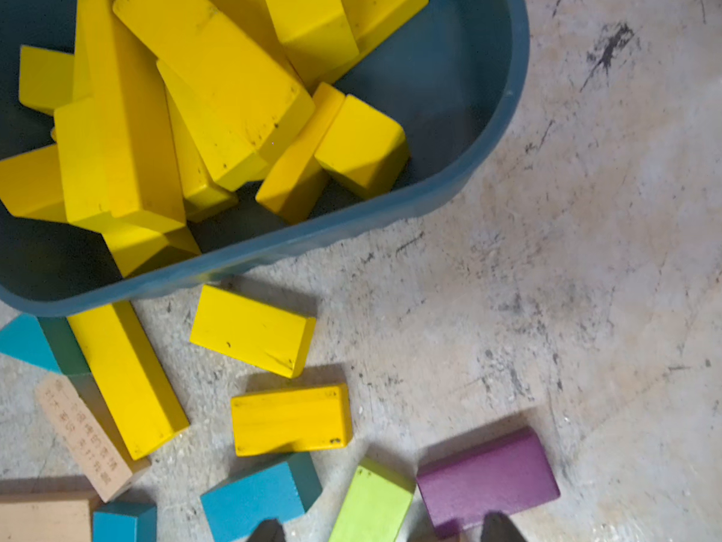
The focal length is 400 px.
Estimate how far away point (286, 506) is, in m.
0.19
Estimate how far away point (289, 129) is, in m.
0.16
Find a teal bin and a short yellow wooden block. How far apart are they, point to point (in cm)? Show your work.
Teal bin: pixel (444, 74), depth ≈ 20.2 cm
Short yellow wooden block: pixel (288, 420), depth ≈ 20.2 cm
Gap in the image plane ≈ 17.9 cm
Depth gap = 20.2 − 20.2 = 0.0 cm
Distance = √(gap in the image plane² + depth gap²) = √(17.9² + 0.0²) = 17.9 cm
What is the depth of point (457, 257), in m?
0.20
